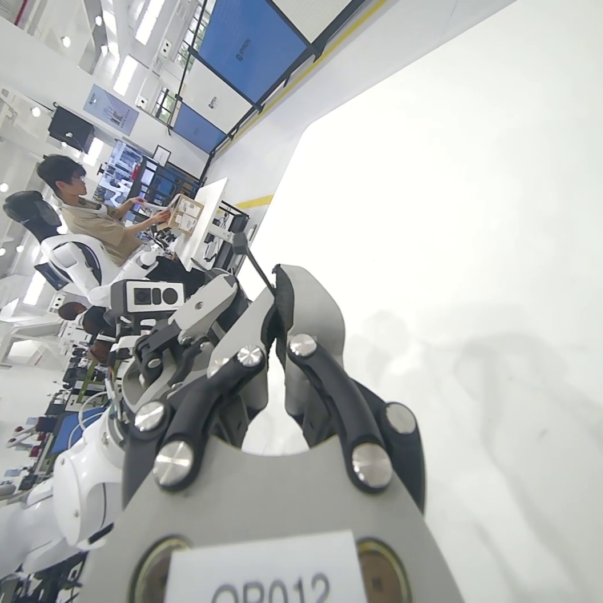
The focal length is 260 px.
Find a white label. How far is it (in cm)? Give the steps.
Position in the image: (316, 568)
Endpoints: (170, 567), (359, 567)
Span in pixels = 359 - 170 = 189 px
Actual span ~ 3.4 cm
Distance from the camera = focal length * actual span / span in pixels = 260 * 3.4 / 189 = 4.7 cm
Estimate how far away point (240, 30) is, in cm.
258.0
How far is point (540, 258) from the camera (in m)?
0.188
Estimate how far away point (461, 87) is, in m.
0.298
